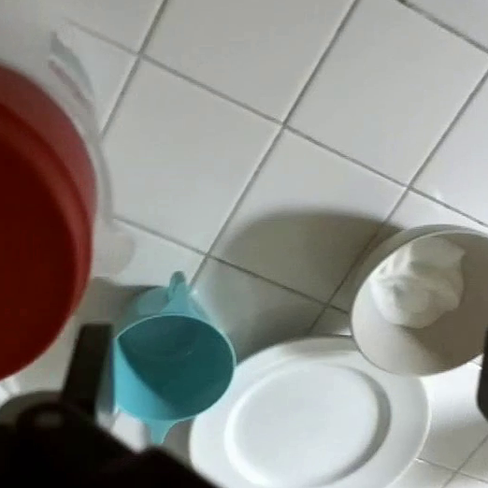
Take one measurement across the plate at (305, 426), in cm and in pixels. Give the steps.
Actual span ≈ 20.8 cm
Edge pixels: (190, 431), (428, 412)
Span in the image = √((428 − 190)² + (431 − 412)²) = 239 px
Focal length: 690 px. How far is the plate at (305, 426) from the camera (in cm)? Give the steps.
Distance from the camera = focal length × actual span ÷ span in the image = 690 × 20.8 ÷ 239 = 60.1 cm
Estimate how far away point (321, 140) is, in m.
0.485
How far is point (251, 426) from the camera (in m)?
0.597
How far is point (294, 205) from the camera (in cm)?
50.7
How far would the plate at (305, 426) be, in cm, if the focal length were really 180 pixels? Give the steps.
Distance from the camera = focal length × actual span ÷ span in the image = 180 × 20.8 ÷ 239 = 15.7 cm
